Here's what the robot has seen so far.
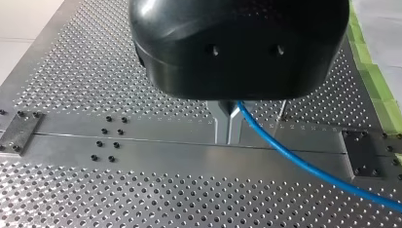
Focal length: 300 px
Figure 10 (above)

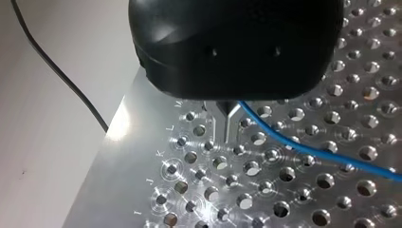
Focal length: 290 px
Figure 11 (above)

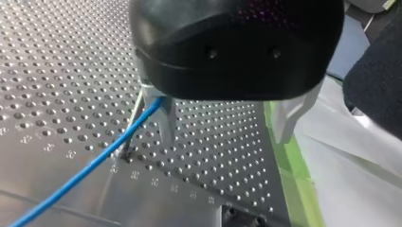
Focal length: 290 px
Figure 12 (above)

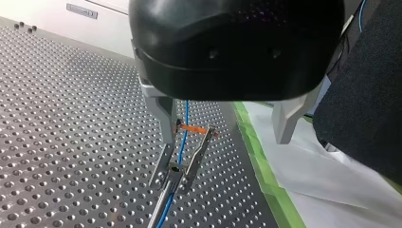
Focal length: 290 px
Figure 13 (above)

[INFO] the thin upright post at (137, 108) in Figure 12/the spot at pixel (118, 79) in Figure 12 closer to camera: thin upright post at (137, 108) in Figure 12
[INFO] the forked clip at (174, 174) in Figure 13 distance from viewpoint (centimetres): 22
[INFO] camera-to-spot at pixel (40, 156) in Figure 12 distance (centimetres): 25
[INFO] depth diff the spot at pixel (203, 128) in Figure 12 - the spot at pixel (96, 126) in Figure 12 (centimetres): 8
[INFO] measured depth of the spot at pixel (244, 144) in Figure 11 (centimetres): 18
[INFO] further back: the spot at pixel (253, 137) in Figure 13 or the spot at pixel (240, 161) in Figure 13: spot at pixel (253, 137) in Figure 13
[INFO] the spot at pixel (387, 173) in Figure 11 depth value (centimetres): 15
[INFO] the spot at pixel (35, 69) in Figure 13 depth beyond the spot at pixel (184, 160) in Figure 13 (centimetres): 9
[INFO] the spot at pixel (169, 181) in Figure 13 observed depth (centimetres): 22
